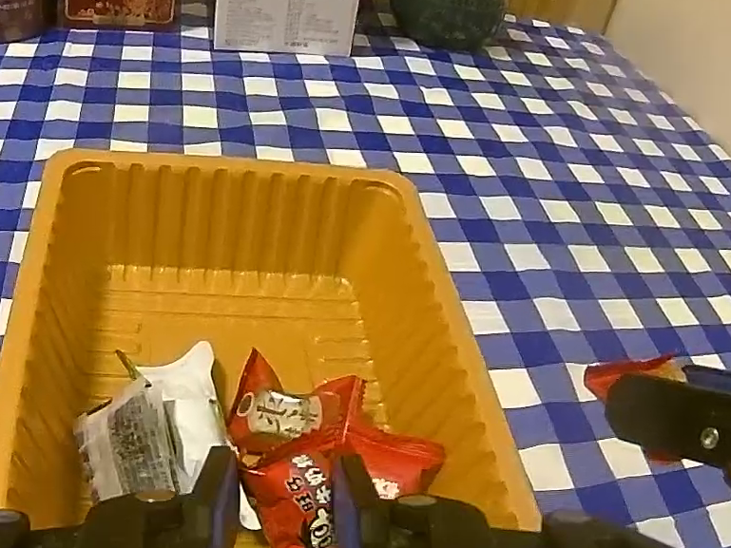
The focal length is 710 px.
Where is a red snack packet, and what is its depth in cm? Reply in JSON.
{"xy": [268, 416], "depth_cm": 32.9}
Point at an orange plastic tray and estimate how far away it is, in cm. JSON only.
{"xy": [152, 254], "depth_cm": 41.7}
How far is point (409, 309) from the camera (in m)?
0.375
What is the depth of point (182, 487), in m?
0.288
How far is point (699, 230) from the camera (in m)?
0.545
